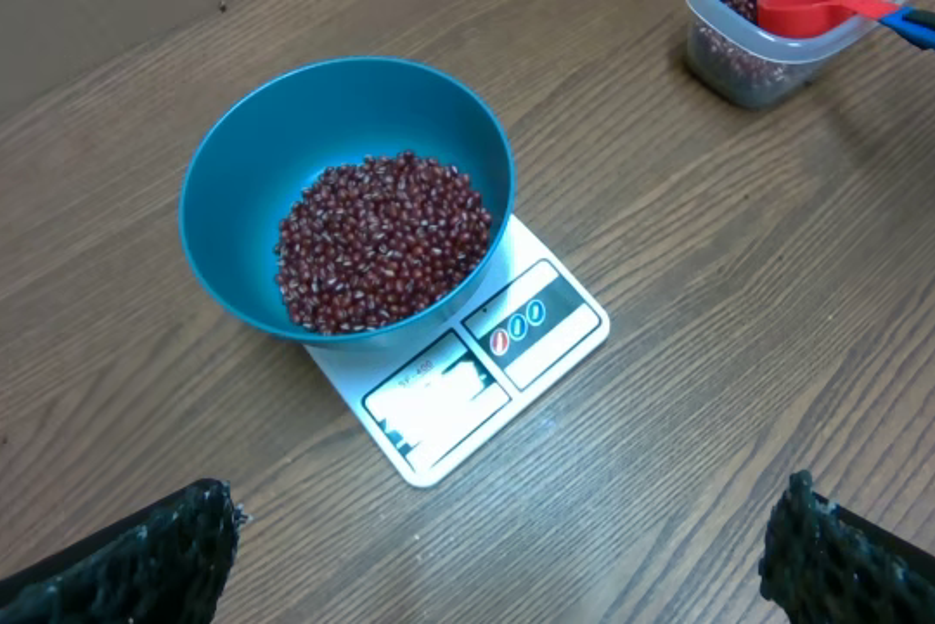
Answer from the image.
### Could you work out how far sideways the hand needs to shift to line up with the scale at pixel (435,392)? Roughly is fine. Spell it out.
Left by four centimetres.

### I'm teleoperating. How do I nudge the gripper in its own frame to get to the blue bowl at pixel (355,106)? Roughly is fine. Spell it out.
Left by nine centimetres, then up by three centimetres, then forward by twenty-nine centimetres.

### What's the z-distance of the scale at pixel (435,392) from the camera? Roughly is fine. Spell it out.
Thirty-two centimetres.

